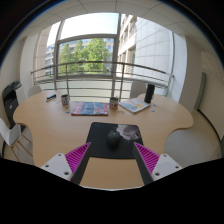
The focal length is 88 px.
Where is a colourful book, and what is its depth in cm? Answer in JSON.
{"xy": [89, 108], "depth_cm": 68.6}
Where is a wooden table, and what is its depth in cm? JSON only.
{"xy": [50, 125], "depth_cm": 47.3}
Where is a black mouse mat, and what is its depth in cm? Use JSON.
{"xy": [100, 134], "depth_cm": 46.8}
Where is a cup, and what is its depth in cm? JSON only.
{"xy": [65, 101], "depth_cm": 68.9}
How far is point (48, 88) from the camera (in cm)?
192.0
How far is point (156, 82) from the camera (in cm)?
202.3
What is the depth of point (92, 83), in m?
1.945
